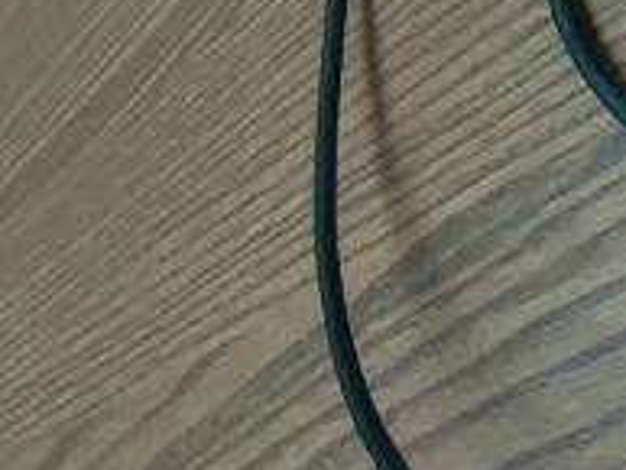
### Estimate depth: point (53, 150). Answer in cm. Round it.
Estimated at 34 centimetres.

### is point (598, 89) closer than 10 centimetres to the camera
no

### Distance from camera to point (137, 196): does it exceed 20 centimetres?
yes

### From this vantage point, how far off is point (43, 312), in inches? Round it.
Somewhere near 13 inches.

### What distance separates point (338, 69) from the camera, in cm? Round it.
Somewhere near 24 centimetres.

